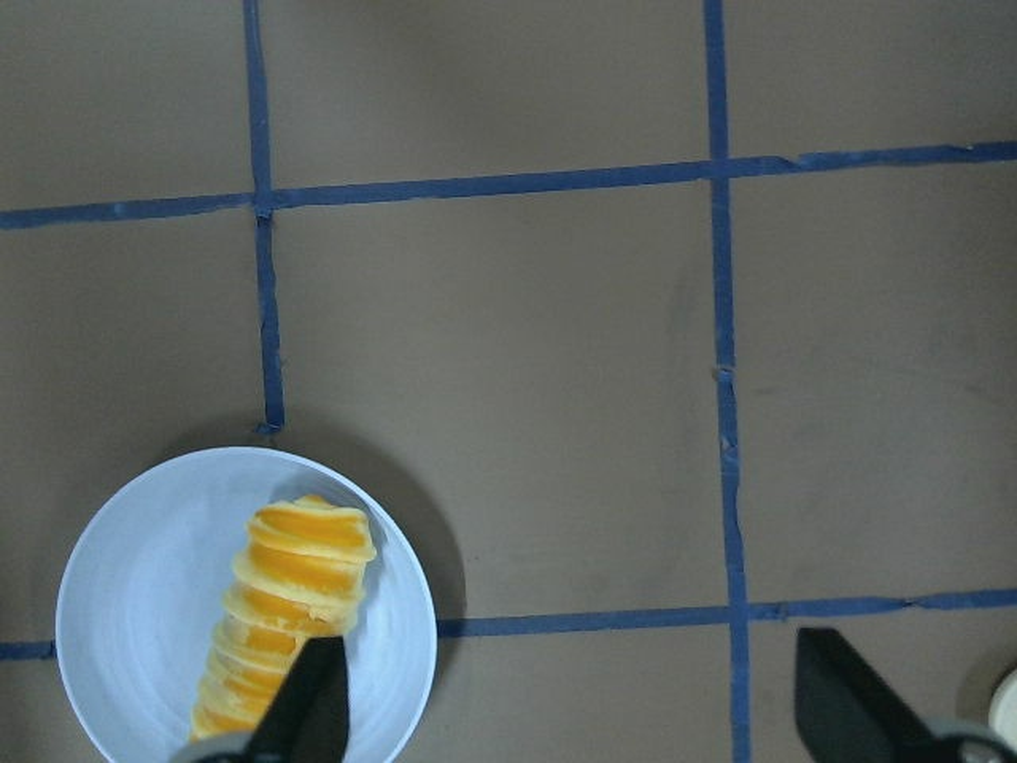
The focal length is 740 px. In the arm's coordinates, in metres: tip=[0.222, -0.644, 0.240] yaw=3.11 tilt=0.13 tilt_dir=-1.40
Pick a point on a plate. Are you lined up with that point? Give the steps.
Plate: at (146, 576)
Going straight down, the gripper lands at: (548, 495)
Error right in the picture ≈ -0.222 m
Error up in the picture ≈ -0.041 m
Picture right, in the arm's axes = (cos(yaw), sin(yaw)) = (cos(3.11), sin(3.11)) = (-1.000, 0.032)
Picture up, in the arm's axes = (-sin(yaw), cos(yaw)) = (-0.032, -1.000)
Move = error right × picture right + error up × picture up = -0.222 × (-1.000, 0.032) + (-0.041) × (-0.032, -1.000) = (0.223, 0.034) m
New position = tip + move = (0.222, -0.644) + (0.223, 0.034) = (0.445, -0.610) m
Length of the move = √(0.223² + 0.034²) = 0.226 m
Lined up (within 0.02 m)? 0.226 ≥ 0.02, so no
